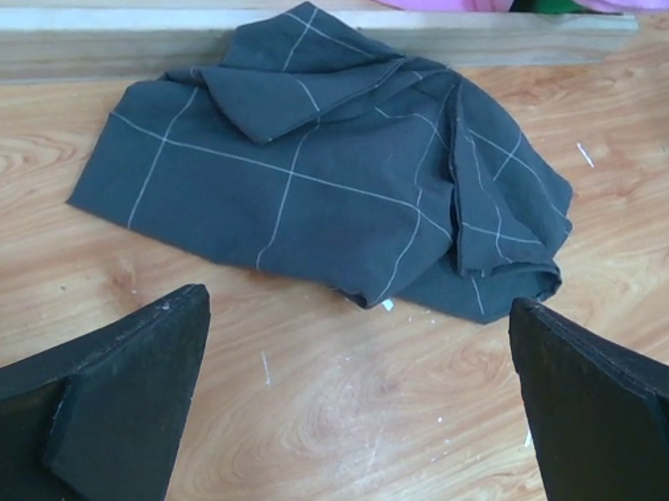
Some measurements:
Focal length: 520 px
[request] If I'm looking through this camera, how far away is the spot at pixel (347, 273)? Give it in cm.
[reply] 30.3 cm.
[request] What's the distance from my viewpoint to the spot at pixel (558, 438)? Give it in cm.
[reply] 10.9 cm.
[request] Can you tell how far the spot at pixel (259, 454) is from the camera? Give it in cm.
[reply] 30.9 cm.
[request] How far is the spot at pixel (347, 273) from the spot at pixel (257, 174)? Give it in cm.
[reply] 8.9 cm.
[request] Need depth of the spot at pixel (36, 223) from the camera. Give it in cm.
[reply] 30.8 cm.
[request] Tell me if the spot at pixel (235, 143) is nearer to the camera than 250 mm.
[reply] No.
